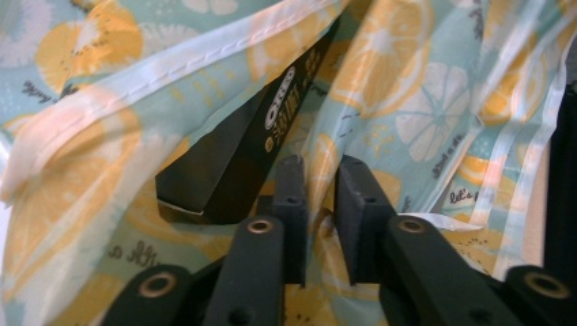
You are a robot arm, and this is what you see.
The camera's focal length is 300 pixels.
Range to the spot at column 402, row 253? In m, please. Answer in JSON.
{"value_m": 0.058}
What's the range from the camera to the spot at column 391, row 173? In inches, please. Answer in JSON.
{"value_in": 4.7}
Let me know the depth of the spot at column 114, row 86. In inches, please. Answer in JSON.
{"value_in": 3.2}
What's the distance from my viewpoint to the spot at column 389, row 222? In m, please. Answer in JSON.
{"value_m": 0.068}
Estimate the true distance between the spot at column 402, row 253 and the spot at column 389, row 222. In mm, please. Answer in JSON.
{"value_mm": 11}
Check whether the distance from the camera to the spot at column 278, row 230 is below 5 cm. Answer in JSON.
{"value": false}
